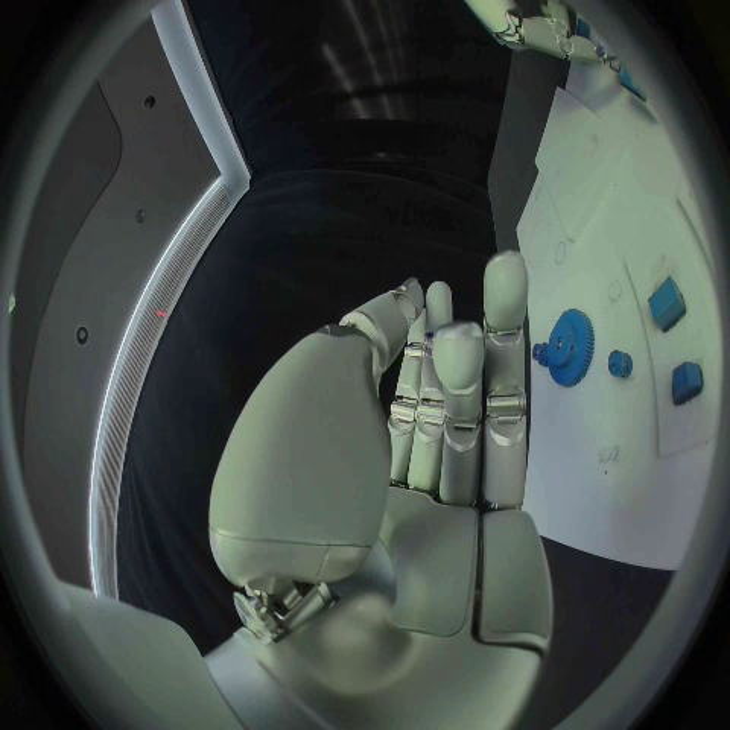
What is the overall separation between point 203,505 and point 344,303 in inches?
32.34

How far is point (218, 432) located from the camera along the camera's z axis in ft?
2.108

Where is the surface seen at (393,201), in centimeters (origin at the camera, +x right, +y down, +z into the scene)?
(12.2, -63.7, 87.4)

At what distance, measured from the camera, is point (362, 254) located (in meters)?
0.785

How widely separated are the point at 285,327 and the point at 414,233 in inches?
23.91

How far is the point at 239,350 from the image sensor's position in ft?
2.378

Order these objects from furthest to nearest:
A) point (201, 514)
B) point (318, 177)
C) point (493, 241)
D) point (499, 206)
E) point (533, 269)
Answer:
point (318, 177) → point (493, 241) → point (201, 514) → point (499, 206) → point (533, 269)

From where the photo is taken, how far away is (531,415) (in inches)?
8.29

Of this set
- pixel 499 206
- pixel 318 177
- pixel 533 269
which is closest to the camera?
pixel 533 269

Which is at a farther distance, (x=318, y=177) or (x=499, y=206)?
(x=318, y=177)

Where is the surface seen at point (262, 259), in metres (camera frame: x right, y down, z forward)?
(-0.498, -0.409, 0.860)

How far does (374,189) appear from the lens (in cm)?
91.8

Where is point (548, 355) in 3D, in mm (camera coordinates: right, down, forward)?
(189, -10, 168)

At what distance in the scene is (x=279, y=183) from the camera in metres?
1.085

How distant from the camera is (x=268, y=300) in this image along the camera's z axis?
77.7 centimetres

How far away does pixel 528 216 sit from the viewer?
0.808ft

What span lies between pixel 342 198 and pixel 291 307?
0.563 m

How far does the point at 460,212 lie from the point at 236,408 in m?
1.158

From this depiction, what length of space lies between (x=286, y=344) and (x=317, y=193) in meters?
0.746

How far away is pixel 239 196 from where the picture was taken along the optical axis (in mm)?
1113

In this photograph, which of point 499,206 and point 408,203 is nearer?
point 499,206

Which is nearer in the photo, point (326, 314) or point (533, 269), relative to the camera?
point (533, 269)

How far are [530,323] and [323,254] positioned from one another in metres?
0.779
